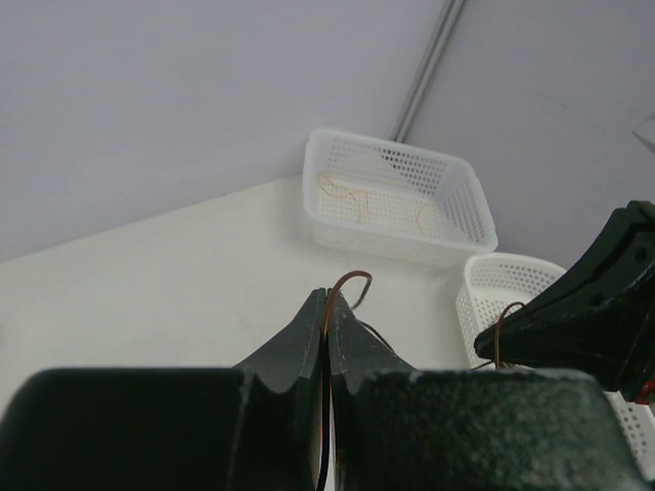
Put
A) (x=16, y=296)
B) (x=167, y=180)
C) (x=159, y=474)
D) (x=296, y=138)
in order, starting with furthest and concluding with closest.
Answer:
(x=296, y=138) > (x=167, y=180) > (x=16, y=296) > (x=159, y=474)

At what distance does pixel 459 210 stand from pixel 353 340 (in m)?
0.789

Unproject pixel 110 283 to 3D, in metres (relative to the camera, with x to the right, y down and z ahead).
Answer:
(-0.303, 0.038, 0.594)

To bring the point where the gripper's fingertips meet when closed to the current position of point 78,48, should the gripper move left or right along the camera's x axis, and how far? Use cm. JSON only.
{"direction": "left", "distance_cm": 26.5}

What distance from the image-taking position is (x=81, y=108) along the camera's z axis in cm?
50.3

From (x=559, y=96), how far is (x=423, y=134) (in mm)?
321

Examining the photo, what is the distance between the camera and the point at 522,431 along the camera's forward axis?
0.100ft

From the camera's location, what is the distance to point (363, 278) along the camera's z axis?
702mm

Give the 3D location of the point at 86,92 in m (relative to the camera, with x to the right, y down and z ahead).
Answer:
(-0.281, -0.203, 0.493)

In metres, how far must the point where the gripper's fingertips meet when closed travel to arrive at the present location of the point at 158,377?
0.116

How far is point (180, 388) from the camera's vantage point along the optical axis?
0.034 m

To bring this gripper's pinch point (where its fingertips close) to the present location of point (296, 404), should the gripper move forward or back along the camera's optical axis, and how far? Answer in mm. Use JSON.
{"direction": "back", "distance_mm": 105}

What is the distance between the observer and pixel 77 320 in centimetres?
55.2

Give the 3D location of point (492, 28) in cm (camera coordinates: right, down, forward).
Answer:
(33.0, -42.8, 73.1)

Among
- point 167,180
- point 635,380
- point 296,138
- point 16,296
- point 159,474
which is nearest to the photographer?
point 159,474

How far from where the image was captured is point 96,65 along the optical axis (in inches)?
18.76

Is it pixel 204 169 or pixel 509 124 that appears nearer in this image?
pixel 204 169

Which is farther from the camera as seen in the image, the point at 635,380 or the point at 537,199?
the point at 537,199

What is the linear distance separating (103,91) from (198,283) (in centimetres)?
28.9

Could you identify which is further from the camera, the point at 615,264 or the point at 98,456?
the point at 615,264

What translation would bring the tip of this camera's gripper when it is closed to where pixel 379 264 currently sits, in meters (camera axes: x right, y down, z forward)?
(0.114, -0.005, 0.578)

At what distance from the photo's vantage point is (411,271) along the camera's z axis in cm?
73.5

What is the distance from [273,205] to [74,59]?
0.381 metres

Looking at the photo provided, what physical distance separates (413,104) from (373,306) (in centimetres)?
49.6

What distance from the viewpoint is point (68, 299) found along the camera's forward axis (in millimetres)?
566

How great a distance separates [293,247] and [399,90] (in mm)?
421

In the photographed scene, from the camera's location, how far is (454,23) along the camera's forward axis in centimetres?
76.7
